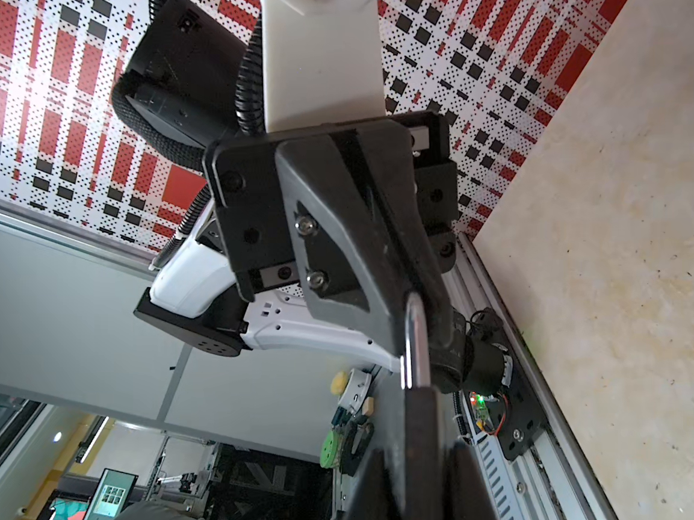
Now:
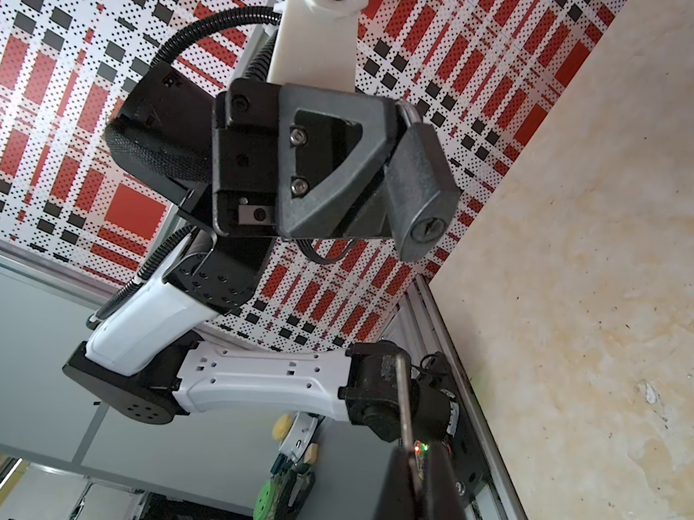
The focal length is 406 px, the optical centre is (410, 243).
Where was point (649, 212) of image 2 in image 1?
out of view
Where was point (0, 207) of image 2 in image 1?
[70, 195]
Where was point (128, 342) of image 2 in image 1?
moved
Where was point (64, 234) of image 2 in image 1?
[127, 216]
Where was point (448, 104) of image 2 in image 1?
[485, 54]
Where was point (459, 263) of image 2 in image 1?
[503, 219]
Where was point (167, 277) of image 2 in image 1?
moved
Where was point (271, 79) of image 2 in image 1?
moved
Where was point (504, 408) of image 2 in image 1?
[558, 359]
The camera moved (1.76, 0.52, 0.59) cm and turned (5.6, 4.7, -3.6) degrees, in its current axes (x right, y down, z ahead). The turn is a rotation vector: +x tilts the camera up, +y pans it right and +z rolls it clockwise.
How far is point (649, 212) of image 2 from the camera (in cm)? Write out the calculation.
In image 1: out of view, so can't triangulate
Estimated depth ≈ 40.9 cm
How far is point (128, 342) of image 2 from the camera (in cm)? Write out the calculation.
In image 1: it moved, so can't triangulate
Estimated depth ≈ 38.7 cm
